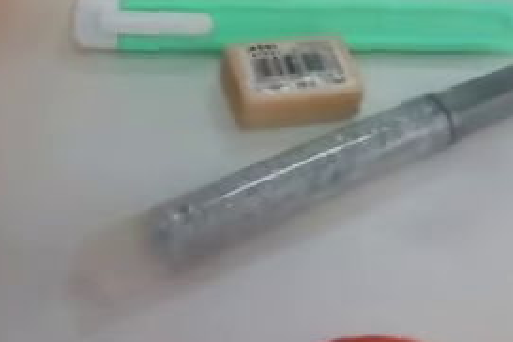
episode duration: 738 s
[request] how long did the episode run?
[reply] The episode ran for 738 s.
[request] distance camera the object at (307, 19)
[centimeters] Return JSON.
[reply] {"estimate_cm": 31.5}
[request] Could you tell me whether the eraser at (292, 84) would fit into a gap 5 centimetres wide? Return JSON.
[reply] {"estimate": true}
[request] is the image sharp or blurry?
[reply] Blurry, soft focus
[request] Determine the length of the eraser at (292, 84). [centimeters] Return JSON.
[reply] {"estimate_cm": 3.5}
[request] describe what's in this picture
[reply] A few stationery-like items lie on a pale surface, including a glittery silver pen-like object with a brush-like tip, a small tan block with a barcode label, and a green strip with a white end piece.
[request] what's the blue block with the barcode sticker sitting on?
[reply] It's tan, not blue; a pale surface
